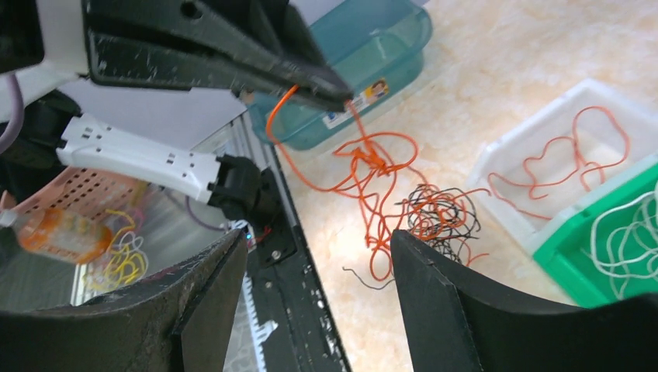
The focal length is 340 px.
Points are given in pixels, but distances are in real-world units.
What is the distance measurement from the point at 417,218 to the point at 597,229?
20.7 cm

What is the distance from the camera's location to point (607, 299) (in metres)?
0.32

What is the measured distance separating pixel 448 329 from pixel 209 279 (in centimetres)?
6.9

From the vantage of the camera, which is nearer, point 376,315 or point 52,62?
point 52,62

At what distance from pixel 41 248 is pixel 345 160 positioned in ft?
2.18

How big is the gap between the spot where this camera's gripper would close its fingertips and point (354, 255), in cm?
37.3

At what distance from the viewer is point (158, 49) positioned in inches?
6.25

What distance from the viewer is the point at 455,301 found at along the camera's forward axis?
7.8 cm

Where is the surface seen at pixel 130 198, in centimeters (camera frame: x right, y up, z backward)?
(-48.8, -2.4, -81.8)

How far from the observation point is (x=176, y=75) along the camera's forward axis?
6.56 inches

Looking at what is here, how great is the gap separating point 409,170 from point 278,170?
26.5cm

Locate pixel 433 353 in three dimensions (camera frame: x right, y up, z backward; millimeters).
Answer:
(29, -46, -94)

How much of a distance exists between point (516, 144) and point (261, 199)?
0.38 m

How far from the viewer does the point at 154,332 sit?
0.07 m

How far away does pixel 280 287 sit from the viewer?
1.765 feet

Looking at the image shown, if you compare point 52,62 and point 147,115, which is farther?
point 147,115

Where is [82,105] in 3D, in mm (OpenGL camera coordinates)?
(-494, 165, -664)

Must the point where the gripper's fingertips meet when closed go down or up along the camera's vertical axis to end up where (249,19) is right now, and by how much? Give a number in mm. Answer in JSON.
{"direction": "up", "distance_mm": 111}

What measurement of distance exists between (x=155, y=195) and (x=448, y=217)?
2.222ft

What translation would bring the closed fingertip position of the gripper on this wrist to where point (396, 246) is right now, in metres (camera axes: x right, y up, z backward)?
(0.032, -0.004, 0.010)

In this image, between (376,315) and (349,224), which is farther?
(349,224)

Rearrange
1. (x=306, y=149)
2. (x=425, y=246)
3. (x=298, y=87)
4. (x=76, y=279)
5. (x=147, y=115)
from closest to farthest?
1. (x=425, y=246)
2. (x=298, y=87)
3. (x=306, y=149)
4. (x=147, y=115)
5. (x=76, y=279)

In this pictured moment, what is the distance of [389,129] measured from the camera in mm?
588

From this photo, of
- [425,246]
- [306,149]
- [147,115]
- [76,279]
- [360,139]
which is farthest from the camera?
[76,279]

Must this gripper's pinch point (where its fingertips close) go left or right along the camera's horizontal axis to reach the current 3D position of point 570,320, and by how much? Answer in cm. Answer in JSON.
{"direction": "right", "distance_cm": 3.6}

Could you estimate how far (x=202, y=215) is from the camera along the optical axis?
70.5 cm

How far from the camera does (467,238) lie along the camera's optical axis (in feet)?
1.46
